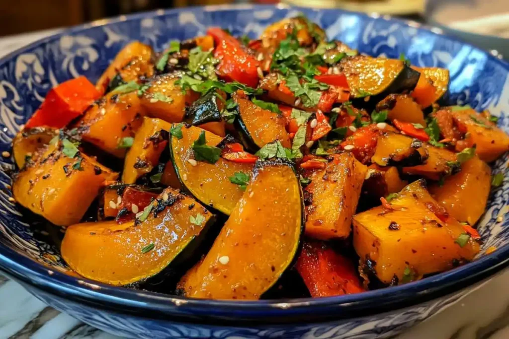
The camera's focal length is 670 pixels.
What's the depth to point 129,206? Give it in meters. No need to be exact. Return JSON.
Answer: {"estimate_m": 0.28}
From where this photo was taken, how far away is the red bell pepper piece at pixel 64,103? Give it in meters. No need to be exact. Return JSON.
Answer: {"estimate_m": 0.34}
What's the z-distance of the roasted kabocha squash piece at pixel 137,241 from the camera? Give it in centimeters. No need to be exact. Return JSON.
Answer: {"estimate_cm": 26}
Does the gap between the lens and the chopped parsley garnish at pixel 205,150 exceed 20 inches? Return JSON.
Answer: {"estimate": false}
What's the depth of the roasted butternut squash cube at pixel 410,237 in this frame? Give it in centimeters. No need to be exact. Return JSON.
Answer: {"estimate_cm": 25}
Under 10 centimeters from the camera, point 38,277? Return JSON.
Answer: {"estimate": false}
